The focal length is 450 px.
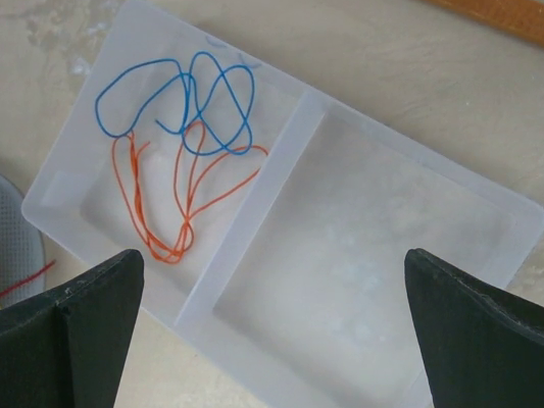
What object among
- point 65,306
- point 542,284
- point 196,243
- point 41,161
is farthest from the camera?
point 41,161

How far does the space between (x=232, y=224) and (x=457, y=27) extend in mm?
194

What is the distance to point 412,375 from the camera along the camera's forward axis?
28.1 cm

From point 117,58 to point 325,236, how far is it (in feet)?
0.63

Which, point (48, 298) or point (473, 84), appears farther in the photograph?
point (473, 84)

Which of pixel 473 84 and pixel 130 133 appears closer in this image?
pixel 473 84

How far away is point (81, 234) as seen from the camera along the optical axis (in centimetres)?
33.6

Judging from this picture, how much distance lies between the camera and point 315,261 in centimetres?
30.4

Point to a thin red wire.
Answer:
(27,279)

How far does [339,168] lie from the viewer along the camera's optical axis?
0.30 metres

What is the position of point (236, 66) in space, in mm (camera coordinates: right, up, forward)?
(-25, 97, 314)

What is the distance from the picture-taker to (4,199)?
391mm

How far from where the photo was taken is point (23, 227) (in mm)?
381

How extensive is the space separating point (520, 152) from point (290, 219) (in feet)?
0.50

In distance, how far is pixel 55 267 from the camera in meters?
0.37

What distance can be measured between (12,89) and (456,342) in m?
0.42

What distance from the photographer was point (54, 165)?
0.32 meters

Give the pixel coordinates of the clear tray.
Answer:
[274, 266]

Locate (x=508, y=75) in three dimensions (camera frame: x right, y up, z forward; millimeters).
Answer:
(148, 80, 275)
